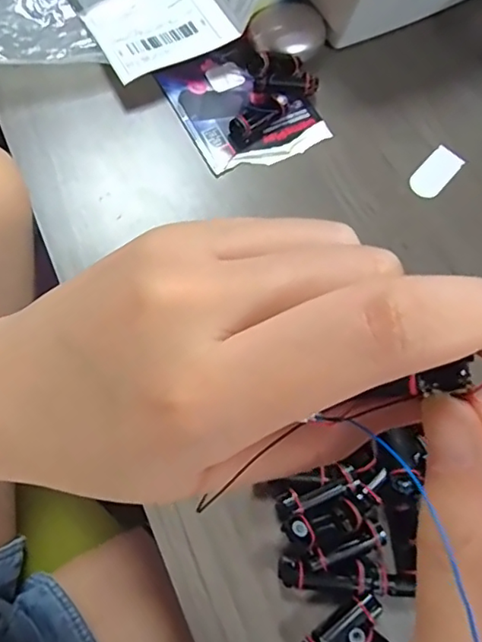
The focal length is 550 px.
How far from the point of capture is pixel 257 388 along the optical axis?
10.5 centimetres

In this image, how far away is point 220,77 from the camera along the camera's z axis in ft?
1.417

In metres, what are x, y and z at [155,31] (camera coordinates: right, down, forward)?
(-0.070, -0.232, 0.416)

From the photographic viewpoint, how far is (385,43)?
46.5 centimetres

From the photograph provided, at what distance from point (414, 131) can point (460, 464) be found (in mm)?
392

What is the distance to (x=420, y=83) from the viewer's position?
18.24 inches

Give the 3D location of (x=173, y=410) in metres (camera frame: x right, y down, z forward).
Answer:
(-0.014, 0.017, 0.109)

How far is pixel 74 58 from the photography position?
1.306 ft

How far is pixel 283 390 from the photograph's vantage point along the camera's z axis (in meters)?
0.104

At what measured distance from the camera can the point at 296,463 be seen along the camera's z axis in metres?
0.132

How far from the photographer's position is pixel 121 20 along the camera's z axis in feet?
1.374

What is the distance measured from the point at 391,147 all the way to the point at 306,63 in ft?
0.309

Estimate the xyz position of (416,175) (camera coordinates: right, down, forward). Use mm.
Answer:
(129, -115, 437)

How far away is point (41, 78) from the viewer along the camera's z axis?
0.399m
